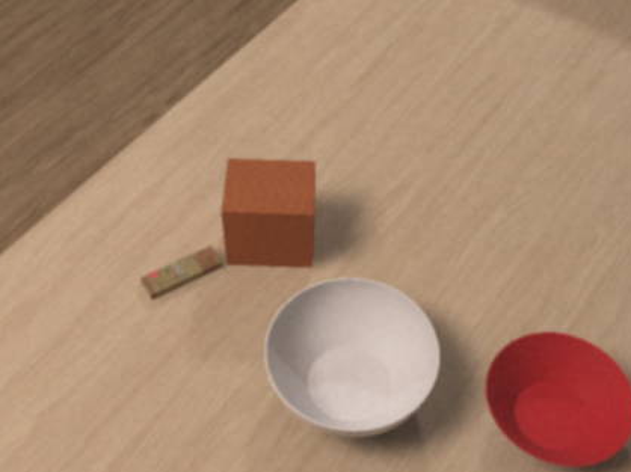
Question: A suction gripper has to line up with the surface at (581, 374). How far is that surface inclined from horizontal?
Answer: 50°

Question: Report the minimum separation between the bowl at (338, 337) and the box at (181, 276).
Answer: 4.2 inches

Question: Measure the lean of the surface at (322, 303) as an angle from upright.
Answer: 26°

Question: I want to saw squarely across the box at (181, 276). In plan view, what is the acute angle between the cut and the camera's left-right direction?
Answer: 58°

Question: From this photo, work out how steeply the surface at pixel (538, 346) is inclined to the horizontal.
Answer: 50°

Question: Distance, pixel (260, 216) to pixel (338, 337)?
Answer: 4.9 inches

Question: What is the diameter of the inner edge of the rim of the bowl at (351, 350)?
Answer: 5.4 inches

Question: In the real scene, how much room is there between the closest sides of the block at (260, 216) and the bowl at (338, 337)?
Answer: 2.2 inches

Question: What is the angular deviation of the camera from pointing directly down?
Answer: 37°

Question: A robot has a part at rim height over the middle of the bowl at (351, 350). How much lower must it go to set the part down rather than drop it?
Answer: 2.1 inches

